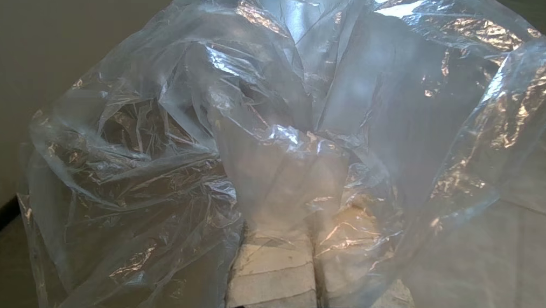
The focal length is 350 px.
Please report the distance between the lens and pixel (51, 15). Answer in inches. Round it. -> 33 in
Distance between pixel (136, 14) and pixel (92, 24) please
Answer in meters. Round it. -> 0.16 m
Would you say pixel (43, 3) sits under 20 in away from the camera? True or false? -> false
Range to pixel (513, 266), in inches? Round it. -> 30 in
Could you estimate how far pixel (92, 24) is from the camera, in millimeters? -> 930 mm
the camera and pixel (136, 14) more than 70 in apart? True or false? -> false
